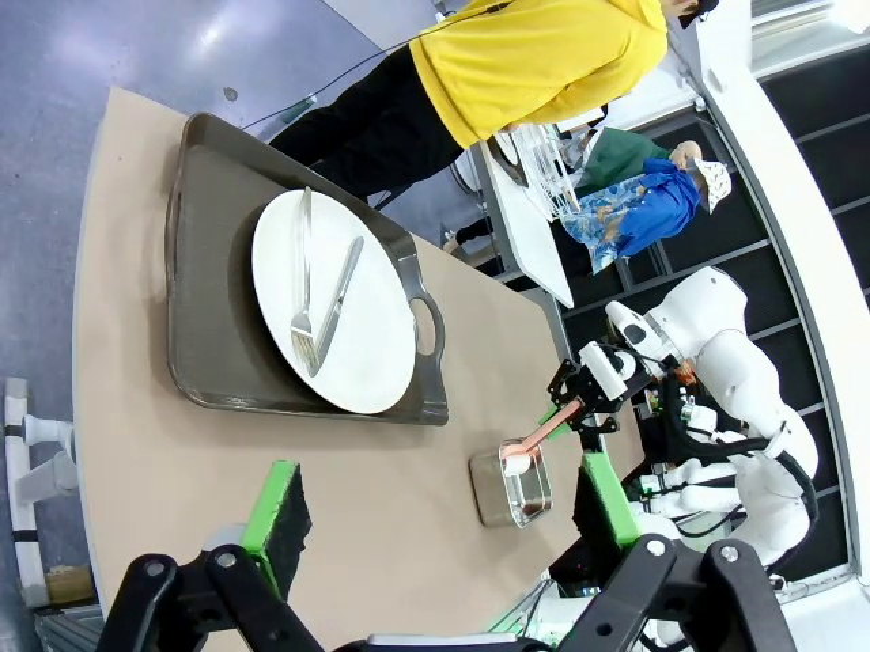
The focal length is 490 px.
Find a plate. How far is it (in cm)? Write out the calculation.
Location: (366, 338)
Endpoints: (280, 196), (386, 408)
Span in the image = sqrt((386 - 280)^2 + (408 - 196)^2) = 237 px
Physical span: about 24.9 cm
Depth = focal length * physical span / span in the image = 490 * 24.9 / 237 = 51.5 cm
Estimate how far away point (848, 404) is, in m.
2.958
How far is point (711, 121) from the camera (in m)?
3.751
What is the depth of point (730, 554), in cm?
9.5
